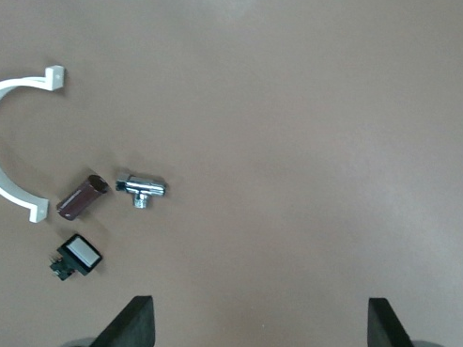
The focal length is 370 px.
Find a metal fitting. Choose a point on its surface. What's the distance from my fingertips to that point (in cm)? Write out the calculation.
Where the fingertips would meet: at (260, 317), depth ≈ 16.4 cm
Metal fitting: at (144, 187), depth ≈ 45.6 cm
Ahead = object depth - fingertip depth = 45.6 - 16.4 = 29.2 cm
Right of the fingertips ≈ -16.5 cm
Down from the fingertips ≈ -5.3 cm
Straight-line distance = √(ahead² + right² + down²) = √(29.2² + (-16.5)² + (-5.3)²) = 34.0 cm
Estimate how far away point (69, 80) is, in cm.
43.5
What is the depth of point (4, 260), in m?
0.502
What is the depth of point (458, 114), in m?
0.457
